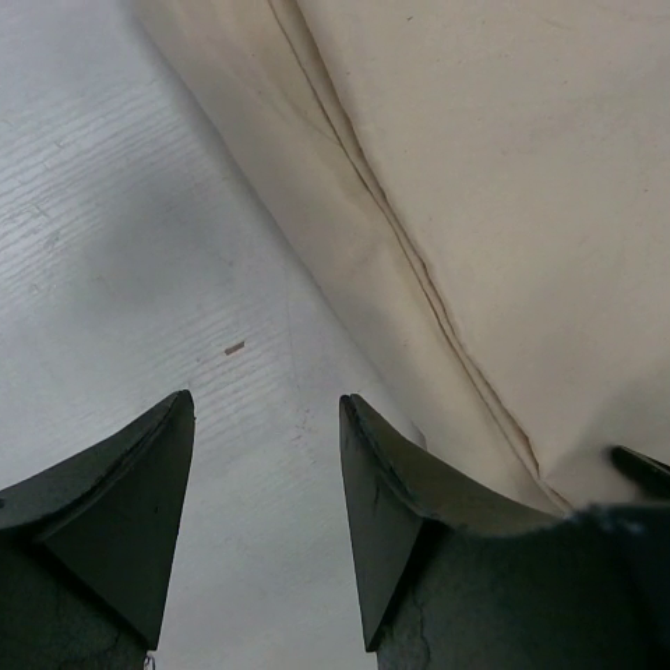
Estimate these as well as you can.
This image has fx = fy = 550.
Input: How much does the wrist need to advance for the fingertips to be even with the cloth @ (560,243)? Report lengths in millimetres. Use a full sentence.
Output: The approach depth from the fingertips to the cloth is about 104 millimeters.
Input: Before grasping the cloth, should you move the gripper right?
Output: Yes.
